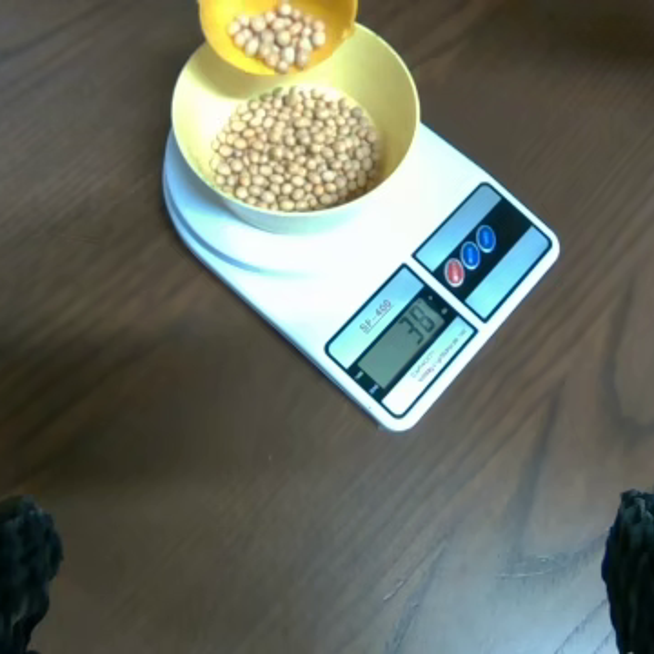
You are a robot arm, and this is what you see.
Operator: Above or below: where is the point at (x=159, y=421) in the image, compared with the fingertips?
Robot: The point at (x=159, y=421) appears above the fingertips in the image.
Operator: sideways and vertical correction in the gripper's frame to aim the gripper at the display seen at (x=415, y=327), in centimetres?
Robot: In the gripper's own frame, pointing the fingers straight at the display seen at (x=415, y=327) calls for a shift of 4.2 cm right and 6.8 cm down.
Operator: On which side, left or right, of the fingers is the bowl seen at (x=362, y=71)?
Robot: Relative to my fingers, the bowl seen at (x=362, y=71) is on my right.
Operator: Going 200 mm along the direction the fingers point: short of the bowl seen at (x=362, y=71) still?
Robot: Yes
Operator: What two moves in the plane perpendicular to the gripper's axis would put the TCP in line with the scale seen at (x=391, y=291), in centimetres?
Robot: To center the scale seen at (x=391, y=291) on the tool axis, the gripper moves 3.0 cm right and 5.1 cm down.
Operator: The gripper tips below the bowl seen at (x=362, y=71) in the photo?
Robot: Yes.
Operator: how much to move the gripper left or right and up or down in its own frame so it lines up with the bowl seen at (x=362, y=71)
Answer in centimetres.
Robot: The in-plane displacement from the gripper axis to the bowl seen at (x=362, y=71) amounts to 1.4 cm right and 5.7 cm up.
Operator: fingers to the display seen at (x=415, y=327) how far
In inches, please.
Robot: Right now, the display seen at (x=415, y=327) is 9.0 in from the gripper tips.
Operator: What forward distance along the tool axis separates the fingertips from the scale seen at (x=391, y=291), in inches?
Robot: The approach-axis offset between the TCP and the scale seen at (x=391, y=291) is 8.9 in.
